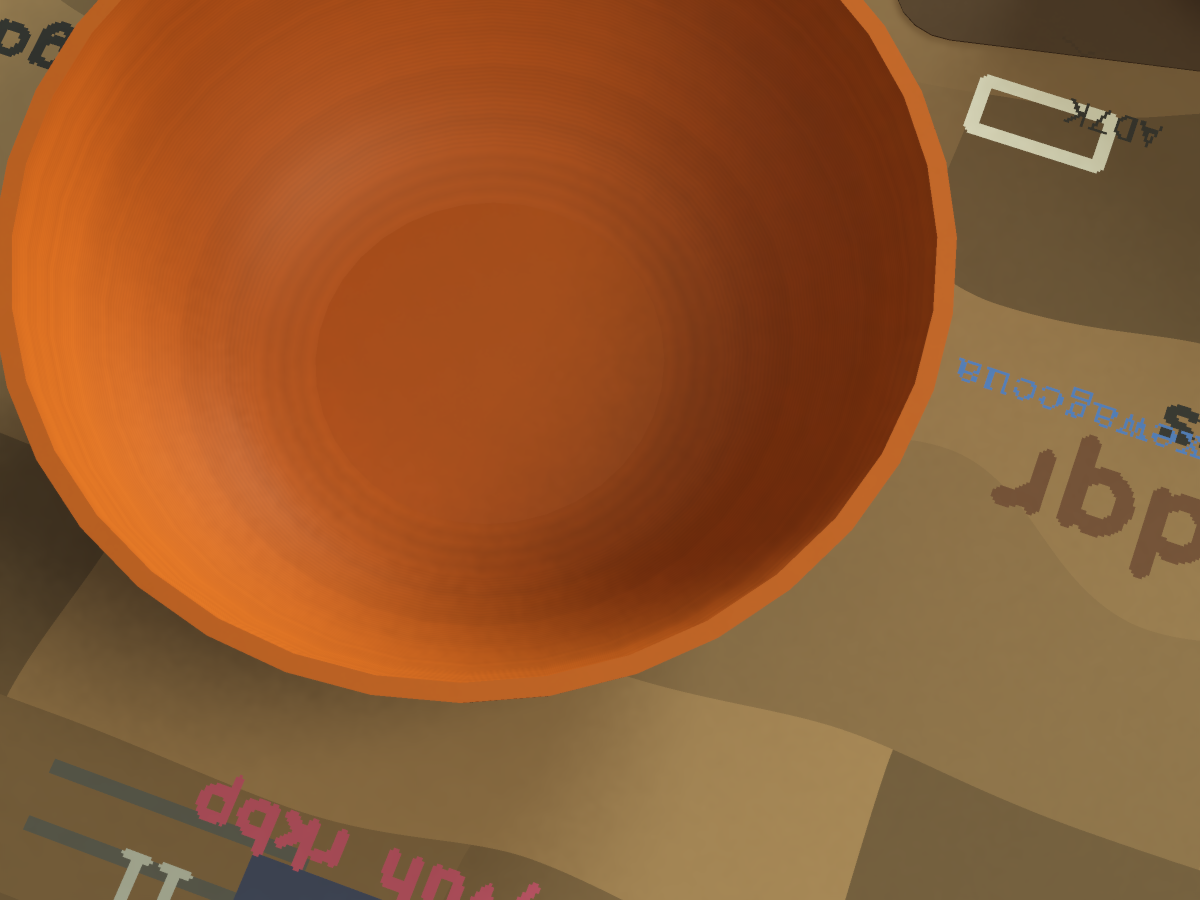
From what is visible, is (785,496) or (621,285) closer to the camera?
(785,496)

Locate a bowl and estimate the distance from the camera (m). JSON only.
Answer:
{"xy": [473, 319], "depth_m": 0.451}

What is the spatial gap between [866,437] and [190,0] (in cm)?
13.3

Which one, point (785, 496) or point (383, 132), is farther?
point (383, 132)

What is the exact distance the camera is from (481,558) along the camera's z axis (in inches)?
17.11

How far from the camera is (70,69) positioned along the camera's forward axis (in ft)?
1.362

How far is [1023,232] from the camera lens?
18.13 inches

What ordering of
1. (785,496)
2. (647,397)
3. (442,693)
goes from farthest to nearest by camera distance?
(647,397), (785,496), (442,693)

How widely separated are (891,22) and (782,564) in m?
0.131

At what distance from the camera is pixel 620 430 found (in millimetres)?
444

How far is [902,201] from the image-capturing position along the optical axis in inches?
16.39

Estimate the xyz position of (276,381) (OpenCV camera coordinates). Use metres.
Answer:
(-0.055, -0.012, 0.446)

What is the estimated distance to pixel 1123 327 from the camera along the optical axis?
454 mm

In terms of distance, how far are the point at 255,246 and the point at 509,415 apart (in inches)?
2.09

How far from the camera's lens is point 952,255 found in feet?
1.316

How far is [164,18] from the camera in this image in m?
0.429

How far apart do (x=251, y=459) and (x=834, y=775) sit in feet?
0.360

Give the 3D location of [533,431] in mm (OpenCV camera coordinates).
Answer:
(-11, -3, 444)
